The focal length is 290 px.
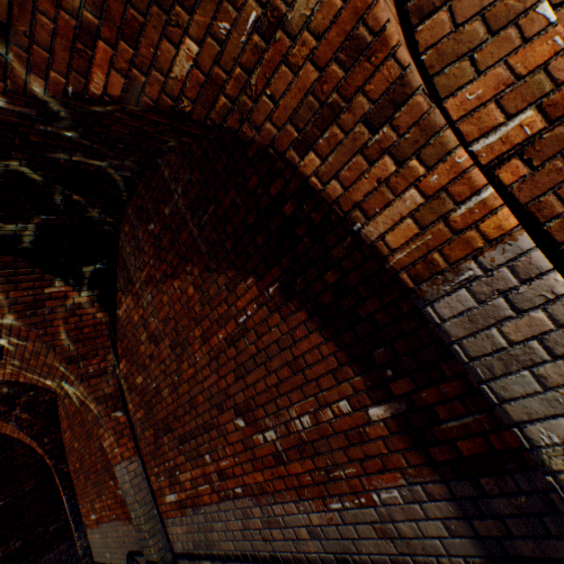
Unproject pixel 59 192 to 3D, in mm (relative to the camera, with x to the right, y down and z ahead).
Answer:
(-2196, -881, 2855)

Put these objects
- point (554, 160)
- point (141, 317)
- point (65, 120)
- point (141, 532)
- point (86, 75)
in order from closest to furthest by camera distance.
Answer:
1. point (554, 160)
2. point (86, 75)
3. point (65, 120)
4. point (141, 317)
5. point (141, 532)

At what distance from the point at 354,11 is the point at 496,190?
0.94 meters

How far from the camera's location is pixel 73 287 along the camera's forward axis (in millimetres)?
3749

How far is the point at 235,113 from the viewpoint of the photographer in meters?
1.53

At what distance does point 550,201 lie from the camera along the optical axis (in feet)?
3.46

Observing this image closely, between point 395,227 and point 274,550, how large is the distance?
283 centimetres

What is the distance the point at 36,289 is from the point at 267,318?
10.2 ft

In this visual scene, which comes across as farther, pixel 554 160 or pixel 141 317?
pixel 141 317

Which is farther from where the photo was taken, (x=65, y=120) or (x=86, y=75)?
(x=65, y=120)

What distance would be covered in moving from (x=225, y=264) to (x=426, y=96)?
1771mm

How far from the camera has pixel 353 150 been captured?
1328 mm

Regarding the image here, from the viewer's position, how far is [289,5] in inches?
48.7

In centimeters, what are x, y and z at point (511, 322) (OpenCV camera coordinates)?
(87, 15, 109)

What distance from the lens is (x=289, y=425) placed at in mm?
2172

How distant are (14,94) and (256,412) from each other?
8.75ft

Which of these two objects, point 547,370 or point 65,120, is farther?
point 65,120

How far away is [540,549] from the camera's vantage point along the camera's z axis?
1.28 metres

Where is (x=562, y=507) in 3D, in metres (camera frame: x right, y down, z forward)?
(1.19, 0.95, 1.21)

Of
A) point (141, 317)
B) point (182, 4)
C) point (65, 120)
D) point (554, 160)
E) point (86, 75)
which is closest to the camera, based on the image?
point (554, 160)

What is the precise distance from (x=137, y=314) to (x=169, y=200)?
1.60 meters

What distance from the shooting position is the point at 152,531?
3793mm

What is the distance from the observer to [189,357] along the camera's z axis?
2.96 meters
